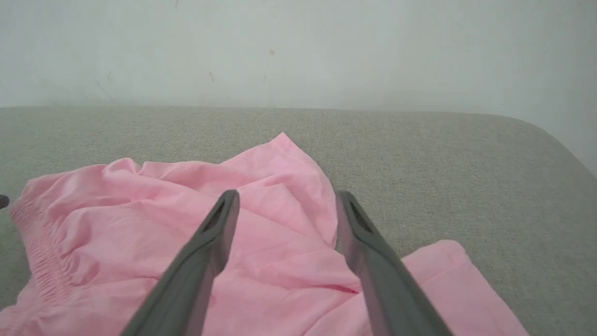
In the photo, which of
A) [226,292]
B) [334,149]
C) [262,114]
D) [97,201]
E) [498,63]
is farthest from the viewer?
[498,63]

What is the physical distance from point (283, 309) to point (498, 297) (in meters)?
0.15

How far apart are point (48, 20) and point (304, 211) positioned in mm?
609

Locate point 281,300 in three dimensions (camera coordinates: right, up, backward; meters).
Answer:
(-0.012, -0.091, -0.175)

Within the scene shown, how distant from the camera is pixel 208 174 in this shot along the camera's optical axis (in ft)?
0.83

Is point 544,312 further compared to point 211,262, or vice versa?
point 544,312

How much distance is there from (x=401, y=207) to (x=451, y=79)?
343mm

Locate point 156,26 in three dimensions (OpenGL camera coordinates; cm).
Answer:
(-25.3, 25.2, -43.4)

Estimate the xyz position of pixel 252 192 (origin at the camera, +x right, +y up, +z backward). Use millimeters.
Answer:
(-43, -23, -232)

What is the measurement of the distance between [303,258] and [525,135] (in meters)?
0.37

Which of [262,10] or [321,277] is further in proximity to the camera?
[262,10]

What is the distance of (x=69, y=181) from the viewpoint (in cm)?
22.4

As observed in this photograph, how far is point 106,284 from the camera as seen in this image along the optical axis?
0.18 metres

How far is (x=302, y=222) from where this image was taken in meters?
0.21

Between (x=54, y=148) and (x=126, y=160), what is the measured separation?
0.16m

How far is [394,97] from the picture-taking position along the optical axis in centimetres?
49.9

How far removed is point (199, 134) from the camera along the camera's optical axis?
0.34 m

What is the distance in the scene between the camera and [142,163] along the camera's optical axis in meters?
0.29

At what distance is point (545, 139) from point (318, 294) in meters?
0.39

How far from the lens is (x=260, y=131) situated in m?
0.35

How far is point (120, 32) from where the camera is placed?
44.5 centimetres

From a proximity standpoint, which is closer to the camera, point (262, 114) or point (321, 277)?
point (321, 277)

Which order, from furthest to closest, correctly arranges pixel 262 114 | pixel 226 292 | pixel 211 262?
1. pixel 262 114
2. pixel 226 292
3. pixel 211 262
